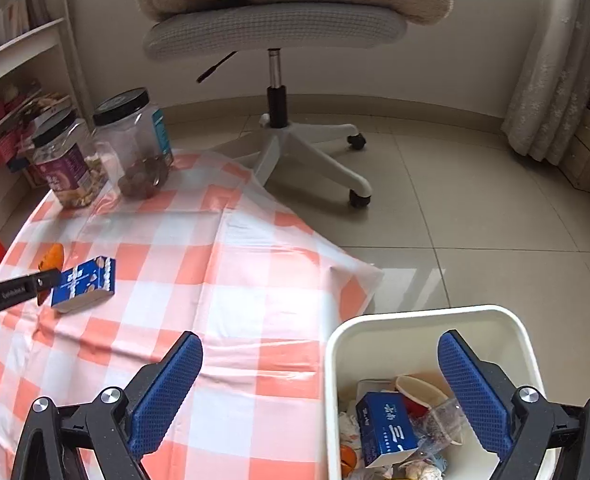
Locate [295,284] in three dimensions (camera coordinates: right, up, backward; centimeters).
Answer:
(0.0, -4.6, -30.2)

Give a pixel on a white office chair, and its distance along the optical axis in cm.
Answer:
(275, 31), 35.7 cm

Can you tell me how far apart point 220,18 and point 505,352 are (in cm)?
59.2

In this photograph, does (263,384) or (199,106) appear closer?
(263,384)

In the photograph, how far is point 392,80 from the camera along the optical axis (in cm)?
105.0

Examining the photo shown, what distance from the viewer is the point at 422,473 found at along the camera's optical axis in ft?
0.94

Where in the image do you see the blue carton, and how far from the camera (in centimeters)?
[84, 284], 29.4 centimeters

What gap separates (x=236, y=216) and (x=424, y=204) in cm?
60.0

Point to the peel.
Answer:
[52, 254]

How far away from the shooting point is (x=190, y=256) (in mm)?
334

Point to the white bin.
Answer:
(430, 318)

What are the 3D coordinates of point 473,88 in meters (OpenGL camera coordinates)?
(0.770, 0.695, -0.987)

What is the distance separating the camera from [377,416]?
1.075 ft

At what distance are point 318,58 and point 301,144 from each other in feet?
1.86

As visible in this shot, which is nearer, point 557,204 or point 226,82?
point 557,204

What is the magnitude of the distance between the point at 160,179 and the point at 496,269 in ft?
2.50

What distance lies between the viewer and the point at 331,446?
7.38 inches

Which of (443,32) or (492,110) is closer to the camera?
(443,32)

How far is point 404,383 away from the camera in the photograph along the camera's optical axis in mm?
375

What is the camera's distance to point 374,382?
0.39 metres

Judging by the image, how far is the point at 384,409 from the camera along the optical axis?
33.9 cm
